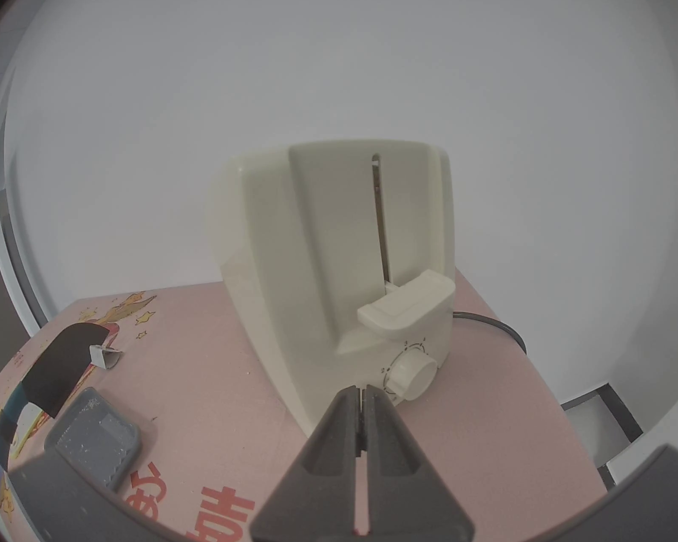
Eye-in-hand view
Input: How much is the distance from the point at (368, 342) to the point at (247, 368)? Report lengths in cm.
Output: Approximately 15.3 centimetres.
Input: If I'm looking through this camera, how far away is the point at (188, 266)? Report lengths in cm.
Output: Around 39.9 centimetres.
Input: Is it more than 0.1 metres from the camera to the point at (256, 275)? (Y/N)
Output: N
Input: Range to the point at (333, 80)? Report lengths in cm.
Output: Maybe 24.8 centimetres.
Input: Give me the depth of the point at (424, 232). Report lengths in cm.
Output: I'd say 10.9 centimetres.
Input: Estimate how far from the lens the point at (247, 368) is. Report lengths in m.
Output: I'd say 0.195 metres.
